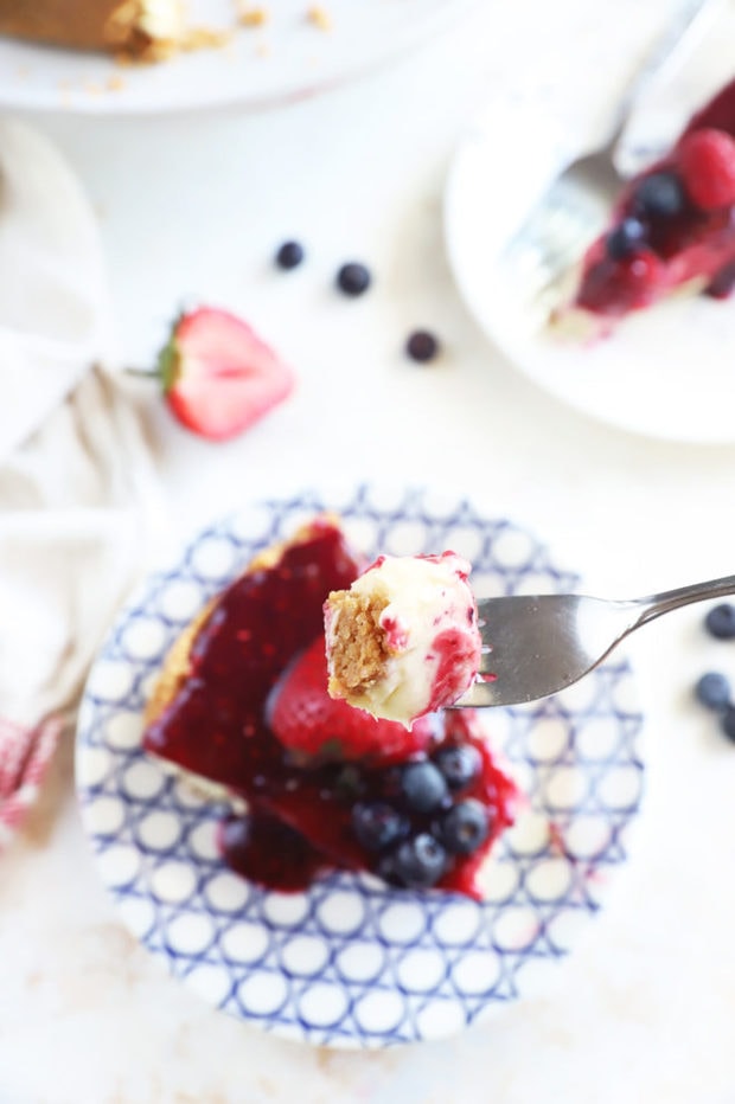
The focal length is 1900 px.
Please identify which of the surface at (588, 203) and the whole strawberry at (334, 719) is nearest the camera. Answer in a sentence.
The nearer one is the whole strawberry at (334, 719).
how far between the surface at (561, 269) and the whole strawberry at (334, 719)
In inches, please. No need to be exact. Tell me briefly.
approx 7 inches
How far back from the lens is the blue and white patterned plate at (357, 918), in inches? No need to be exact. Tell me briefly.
Around 21 inches.
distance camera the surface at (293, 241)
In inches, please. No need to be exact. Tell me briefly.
24 inches.
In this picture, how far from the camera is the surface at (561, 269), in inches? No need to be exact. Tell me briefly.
Close to 24 inches.
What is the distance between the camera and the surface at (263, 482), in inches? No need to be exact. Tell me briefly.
Estimated at 23 inches.
